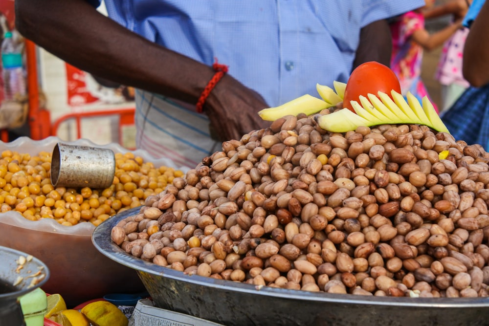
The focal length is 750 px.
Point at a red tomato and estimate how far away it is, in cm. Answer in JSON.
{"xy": [369, 82], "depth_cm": 78.6}
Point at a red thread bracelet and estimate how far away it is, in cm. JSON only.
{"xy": [211, 84], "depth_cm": 99.0}
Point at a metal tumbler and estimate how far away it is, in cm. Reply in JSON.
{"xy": [82, 166], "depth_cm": 89.0}
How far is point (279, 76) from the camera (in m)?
1.075
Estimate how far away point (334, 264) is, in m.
0.681
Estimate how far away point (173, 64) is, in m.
1.002
